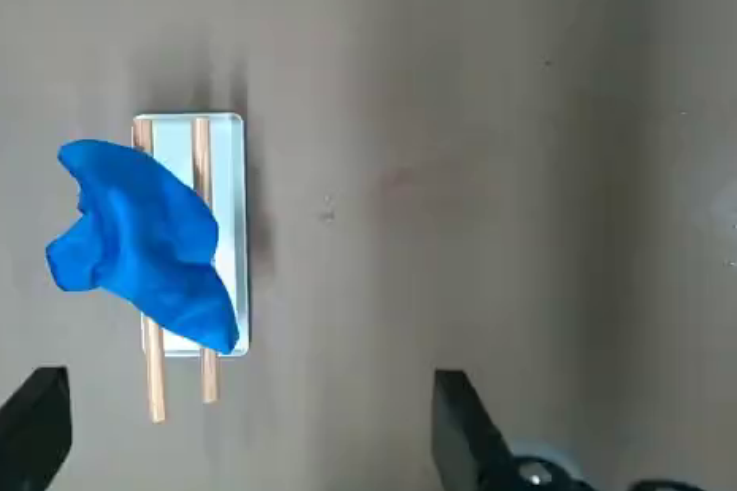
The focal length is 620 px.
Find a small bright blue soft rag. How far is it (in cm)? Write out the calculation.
Position in the image: (143, 241)
Opposite edges: (127, 298), (175, 177)
Apparent size = sqrt((175 - 127)^2 + (298 - 177)^2) = 130 px
True size: about 9.2 cm
Distance = focal length * true size / apparent size = 620 * 9.2 / 130 = 43.9 cm
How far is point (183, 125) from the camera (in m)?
0.587
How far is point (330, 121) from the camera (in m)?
0.591
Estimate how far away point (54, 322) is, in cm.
61.8
